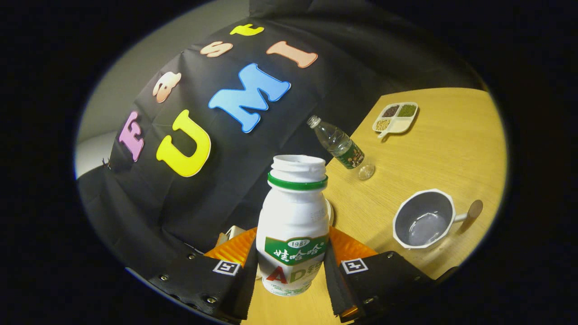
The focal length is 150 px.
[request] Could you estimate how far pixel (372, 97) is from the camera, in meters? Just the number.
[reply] 0.633
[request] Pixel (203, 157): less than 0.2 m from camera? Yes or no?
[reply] no
